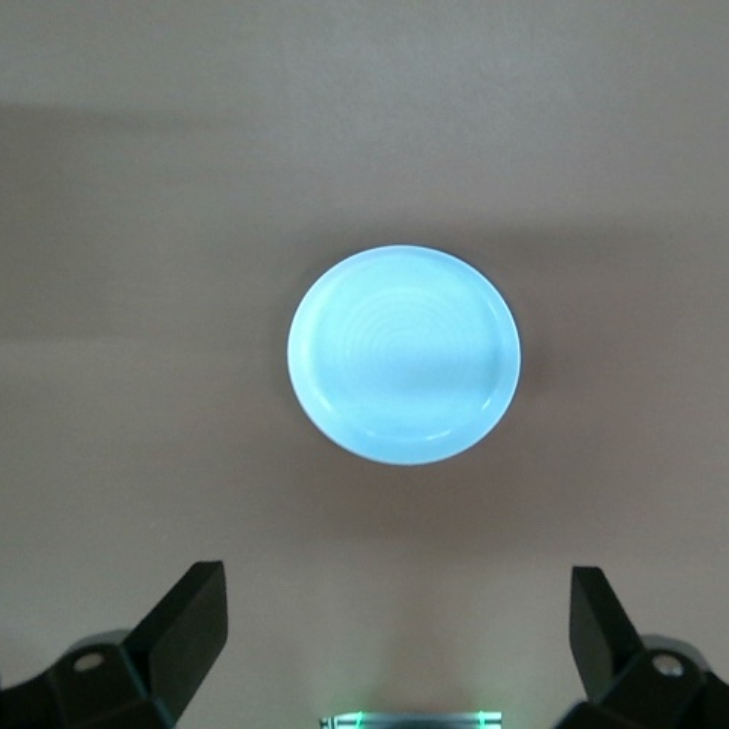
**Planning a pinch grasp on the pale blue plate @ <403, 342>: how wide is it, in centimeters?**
~18.8 cm

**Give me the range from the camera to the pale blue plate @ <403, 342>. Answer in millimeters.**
~479 mm

